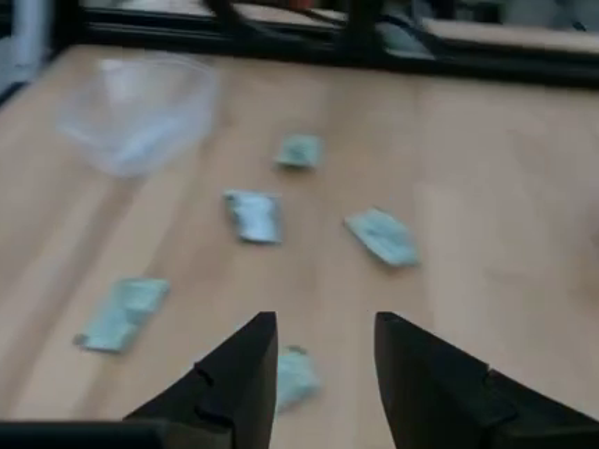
Question: Report the longest visible dimension of the pale green packet located at (136, 294).
Answer: Around 58 millimeters

Question: Give me the depth of the pale green packet located at (136, 294).
Answer: Around 295 millimeters

